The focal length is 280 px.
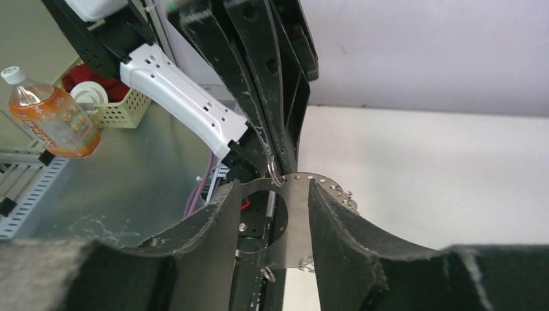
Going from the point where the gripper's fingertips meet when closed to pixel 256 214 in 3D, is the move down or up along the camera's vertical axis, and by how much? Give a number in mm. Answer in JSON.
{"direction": "down", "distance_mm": 88}

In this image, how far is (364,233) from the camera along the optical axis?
0.080 meters

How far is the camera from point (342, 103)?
74.6 cm

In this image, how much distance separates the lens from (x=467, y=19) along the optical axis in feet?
1.791

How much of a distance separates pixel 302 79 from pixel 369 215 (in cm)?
36.0

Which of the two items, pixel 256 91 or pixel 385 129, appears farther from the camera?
pixel 385 129

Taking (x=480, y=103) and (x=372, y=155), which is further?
(x=480, y=103)

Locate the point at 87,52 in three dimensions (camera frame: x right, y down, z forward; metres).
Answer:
(-0.257, -0.140, 0.373)

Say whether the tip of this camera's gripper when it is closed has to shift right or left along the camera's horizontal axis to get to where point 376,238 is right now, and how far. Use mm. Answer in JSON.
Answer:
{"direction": "right", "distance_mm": 29}

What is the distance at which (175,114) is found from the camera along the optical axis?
422 millimetres

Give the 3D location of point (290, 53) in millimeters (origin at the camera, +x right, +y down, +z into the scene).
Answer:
(9, -70, 190)

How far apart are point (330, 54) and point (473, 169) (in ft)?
1.263

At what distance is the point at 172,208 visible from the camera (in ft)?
1.717

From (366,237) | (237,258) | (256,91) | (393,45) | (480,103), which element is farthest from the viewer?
(480,103)

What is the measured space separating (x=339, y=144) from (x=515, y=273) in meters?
0.587

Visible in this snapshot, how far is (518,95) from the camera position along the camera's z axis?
0.660 m

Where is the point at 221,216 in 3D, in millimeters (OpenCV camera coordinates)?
(-19, 21, 95)

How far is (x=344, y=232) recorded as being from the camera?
0.264ft

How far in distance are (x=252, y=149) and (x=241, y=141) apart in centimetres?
2.1

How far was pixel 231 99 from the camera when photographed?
71.9 centimetres

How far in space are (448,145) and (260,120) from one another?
55.6 cm

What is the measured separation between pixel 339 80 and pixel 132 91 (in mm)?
489

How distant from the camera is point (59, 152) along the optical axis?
0.583m

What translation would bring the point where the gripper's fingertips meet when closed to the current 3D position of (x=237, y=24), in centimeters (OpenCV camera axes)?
(-2.0, -8.8, 0.2)

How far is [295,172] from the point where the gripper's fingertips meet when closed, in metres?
0.057

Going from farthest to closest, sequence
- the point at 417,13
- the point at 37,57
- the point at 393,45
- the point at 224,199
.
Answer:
1. the point at 37,57
2. the point at 393,45
3. the point at 417,13
4. the point at 224,199

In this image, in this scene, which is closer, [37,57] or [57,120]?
[57,120]
